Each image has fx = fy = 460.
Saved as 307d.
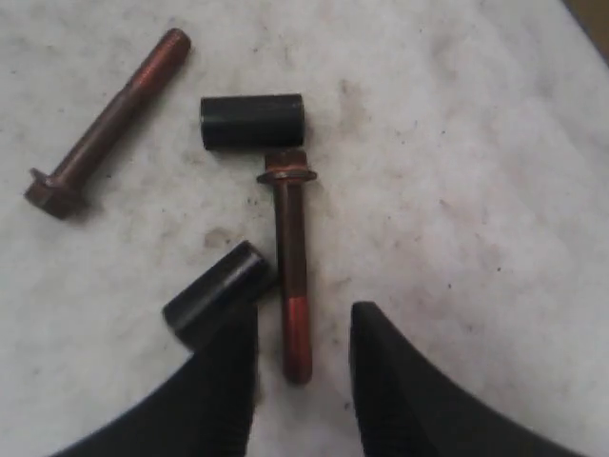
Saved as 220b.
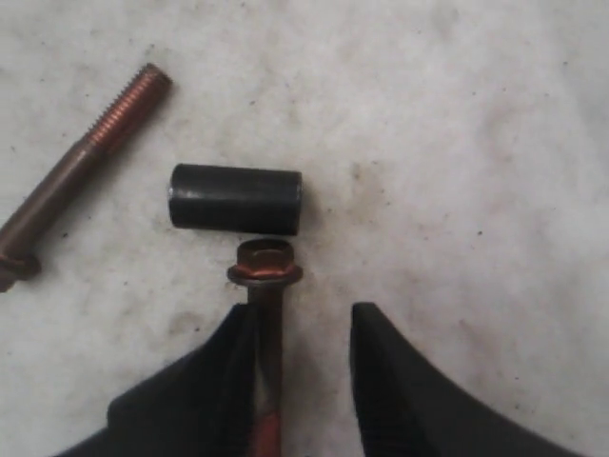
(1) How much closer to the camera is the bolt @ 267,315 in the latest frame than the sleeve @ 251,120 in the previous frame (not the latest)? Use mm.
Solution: 28 mm.
